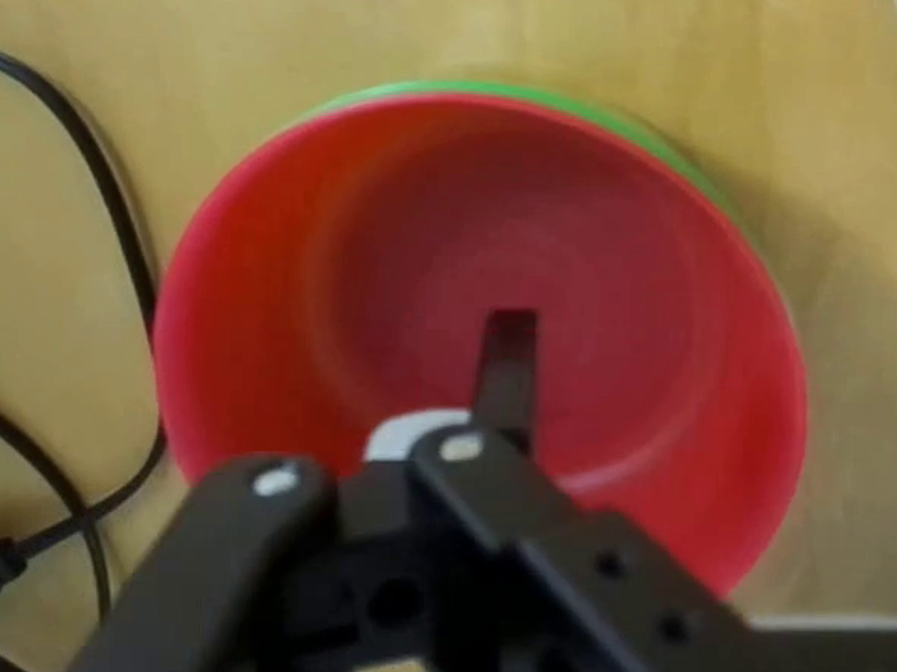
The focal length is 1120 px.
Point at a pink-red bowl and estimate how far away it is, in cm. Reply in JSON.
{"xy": [549, 246], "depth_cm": 23.8}
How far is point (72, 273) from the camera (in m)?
0.265
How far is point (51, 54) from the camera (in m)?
0.246
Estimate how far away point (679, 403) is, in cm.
23.9
